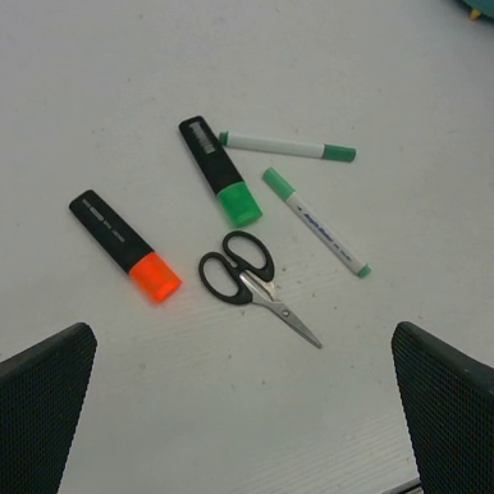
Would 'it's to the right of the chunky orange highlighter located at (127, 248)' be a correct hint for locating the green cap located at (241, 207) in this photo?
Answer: Yes
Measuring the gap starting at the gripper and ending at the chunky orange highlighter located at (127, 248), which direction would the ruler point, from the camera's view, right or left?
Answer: Left
